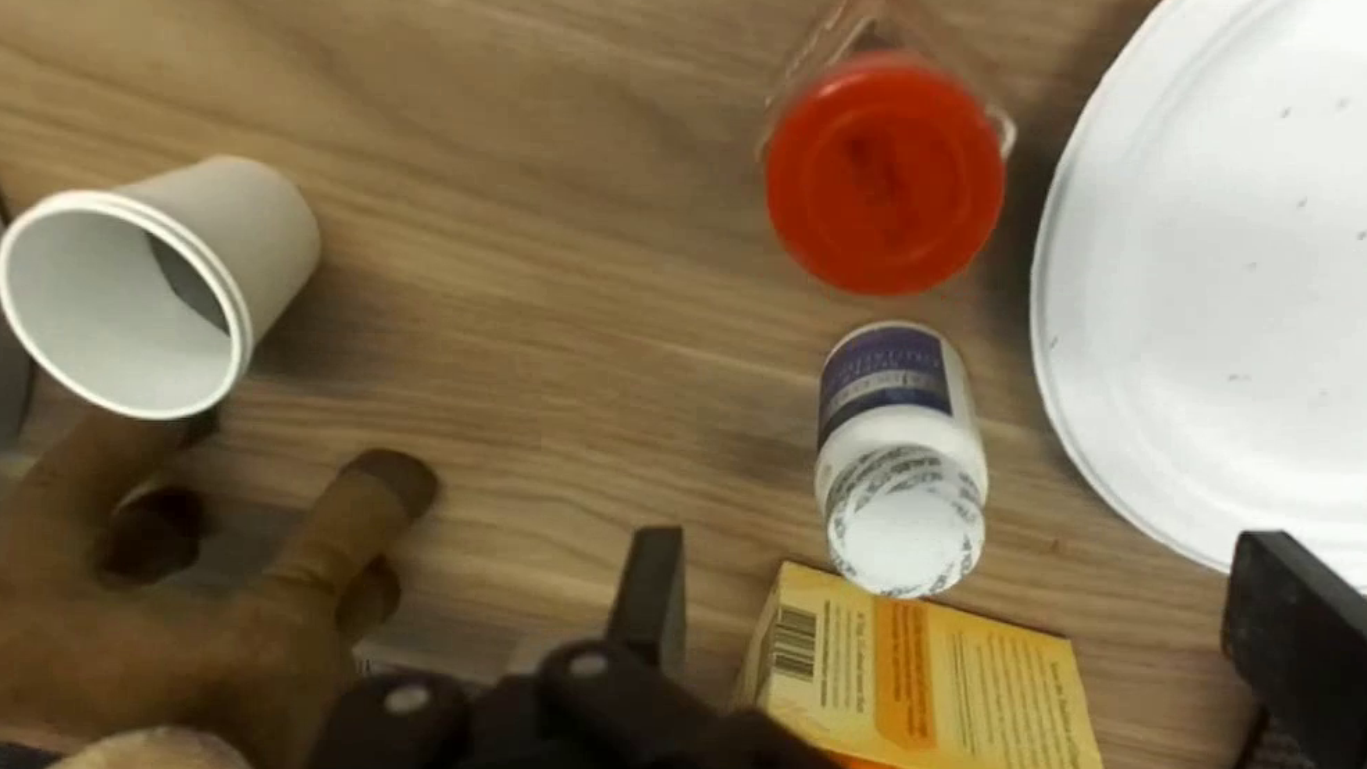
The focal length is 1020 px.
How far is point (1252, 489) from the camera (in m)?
0.330
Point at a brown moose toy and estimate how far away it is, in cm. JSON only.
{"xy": [208, 655], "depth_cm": 27.0}
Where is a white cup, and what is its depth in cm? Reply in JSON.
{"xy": [271, 231], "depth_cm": 29.0}
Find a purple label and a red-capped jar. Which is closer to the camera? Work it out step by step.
Purple label: at (884, 372), depth ≈ 27.9 cm
Red-capped jar: at (884, 163), depth ≈ 18.2 cm
Depths: 18.2 < 27.9
Closer: red-capped jar
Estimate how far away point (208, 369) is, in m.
0.279
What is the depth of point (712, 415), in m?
0.340
